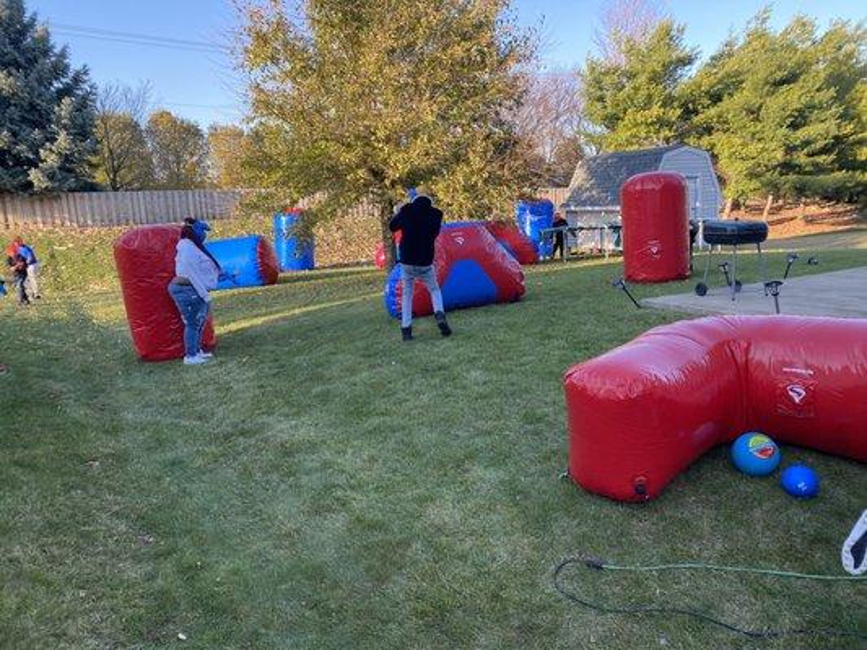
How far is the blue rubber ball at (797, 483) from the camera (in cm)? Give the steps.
Edges: (779, 481), (819, 481)
Actual span ≈ 21.2 cm
Span in pixels = 819 - 779 = 40 px
Focal length ≈ 660 px
Depth = focal length · actual span / span in pixels = 660 · 21.2 / 40 = 349.8 cm
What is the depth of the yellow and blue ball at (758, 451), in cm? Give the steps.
Edges: (730, 454), (781, 454)
Actual span ≈ 28.9 cm
Span in pixels = 781 - 730 = 51 px
Depth = focal length · actual span / span in pixels = 660 · 28.9 / 51 = 374.0 cm
